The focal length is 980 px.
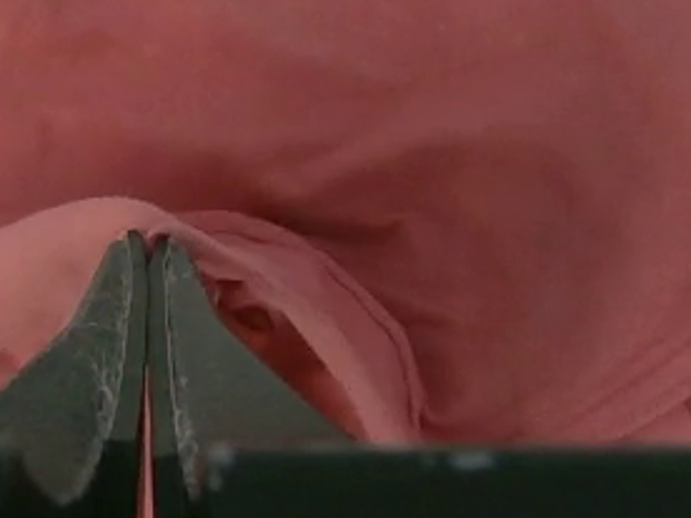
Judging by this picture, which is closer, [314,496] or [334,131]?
[314,496]

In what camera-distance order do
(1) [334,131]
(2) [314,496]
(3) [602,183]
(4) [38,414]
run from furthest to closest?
(1) [334,131], (3) [602,183], (4) [38,414], (2) [314,496]

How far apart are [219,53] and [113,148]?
0.049 meters

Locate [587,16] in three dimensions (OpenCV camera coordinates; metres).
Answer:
(0.069, -0.071, 0.295)

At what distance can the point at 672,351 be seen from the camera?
0.941 feet

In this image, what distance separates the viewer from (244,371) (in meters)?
0.097

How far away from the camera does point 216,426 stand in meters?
0.083

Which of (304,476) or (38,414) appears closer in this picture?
(304,476)

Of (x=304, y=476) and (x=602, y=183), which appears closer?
(x=304, y=476)

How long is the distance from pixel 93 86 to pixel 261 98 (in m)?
0.059

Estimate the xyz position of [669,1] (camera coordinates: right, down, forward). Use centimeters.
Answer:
(9.0, -7.3, 28.8)

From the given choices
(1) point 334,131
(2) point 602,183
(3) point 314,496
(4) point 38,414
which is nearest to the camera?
(3) point 314,496

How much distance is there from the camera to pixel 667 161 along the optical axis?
287mm

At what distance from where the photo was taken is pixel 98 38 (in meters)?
0.325

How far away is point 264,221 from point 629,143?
0.369ft

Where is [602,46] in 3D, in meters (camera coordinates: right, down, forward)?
(0.073, -0.062, 0.294)

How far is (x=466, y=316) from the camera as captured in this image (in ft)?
1.011

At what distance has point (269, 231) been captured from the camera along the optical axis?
31.5 cm

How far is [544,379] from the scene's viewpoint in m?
0.300

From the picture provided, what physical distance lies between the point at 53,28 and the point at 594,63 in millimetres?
173

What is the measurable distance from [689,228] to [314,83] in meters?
0.118

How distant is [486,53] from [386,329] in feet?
0.291

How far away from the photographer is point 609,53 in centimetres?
29.3
